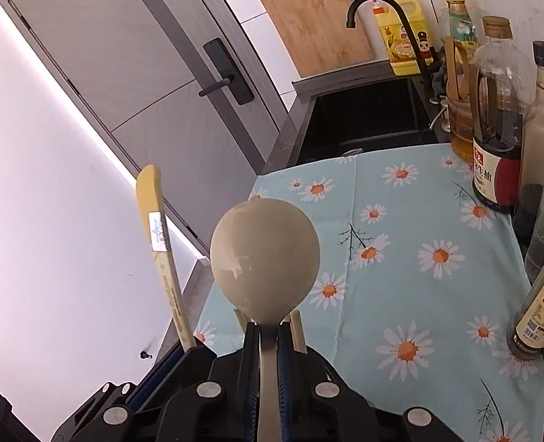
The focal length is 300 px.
Not the pixel distance, the real one: how far is the yellow paddle near 164,258 from the daisy-print cloth near 406,248? I need it in centimeters. Just the number.
Answer: 33.1
Not the pixel distance, the real one: how far is the beige rice spoon near 264,258 from the black sink near 371,116? I need it in centimeters. Just the number.
Answer: 91.7
Not the pixel distance, the real one: how far is the surface at 192,93 from the surface at 129,83? I need it in centimeters. Just the number.
Answer: 30.8
Not the pixel distance, the real one: how far is the surface at 135,136 from the surface at 57,265? I need it in centimeters. Just the number.
Answer: 71.5
Not the pixel distance, the real one: how far is the surface at 204,80 from the surface at 137,441? I need it in centimeters. Just the number.
Answer: 118.4
whats closer to the camera the yellow paddle near 164,258 or the black sink near 371,116
Answer: yellow paddle
